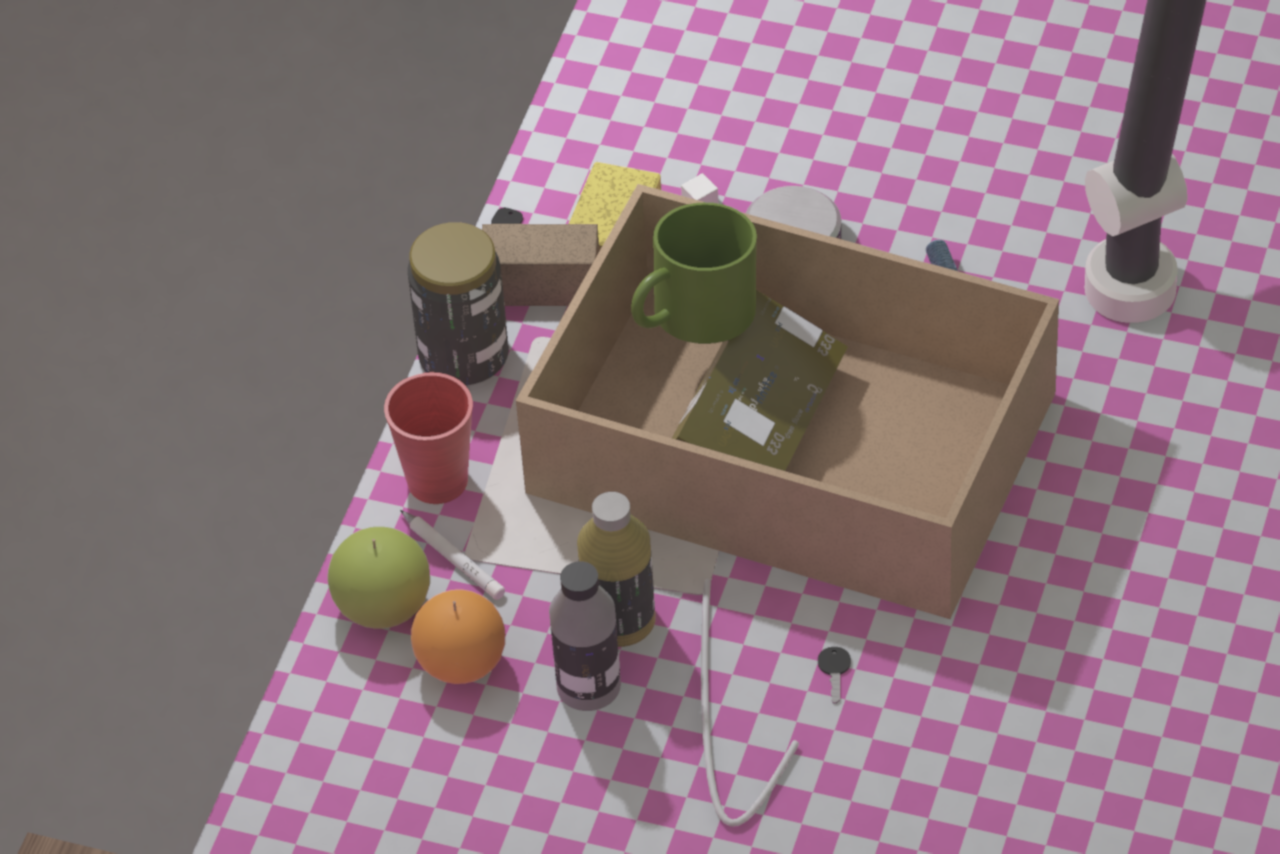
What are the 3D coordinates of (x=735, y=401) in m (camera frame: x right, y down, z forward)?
(0.080, -0.021, 3.775)

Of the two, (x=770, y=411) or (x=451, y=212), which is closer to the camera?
(x=770, y=411)

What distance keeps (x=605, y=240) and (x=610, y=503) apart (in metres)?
0.409

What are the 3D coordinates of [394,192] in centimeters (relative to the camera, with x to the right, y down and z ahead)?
(-28.6, -27.3, 526.6)

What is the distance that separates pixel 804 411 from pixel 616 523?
26.9cm

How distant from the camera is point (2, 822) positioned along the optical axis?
4708mm

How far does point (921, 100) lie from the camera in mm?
4082

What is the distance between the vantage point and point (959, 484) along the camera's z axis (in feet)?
12.416

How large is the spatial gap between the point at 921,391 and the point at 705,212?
24.4 cm

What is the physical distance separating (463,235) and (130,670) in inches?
45.84

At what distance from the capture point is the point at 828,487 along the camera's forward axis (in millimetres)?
3637

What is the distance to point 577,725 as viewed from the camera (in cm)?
364.7

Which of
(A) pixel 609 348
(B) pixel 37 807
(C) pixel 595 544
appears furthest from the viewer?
(B) pixel 37 807

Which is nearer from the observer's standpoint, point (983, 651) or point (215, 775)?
point (983, 651)

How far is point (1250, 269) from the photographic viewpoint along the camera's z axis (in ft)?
12.900

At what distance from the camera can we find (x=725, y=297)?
12.332 ft

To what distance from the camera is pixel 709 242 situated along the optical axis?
382.2cm
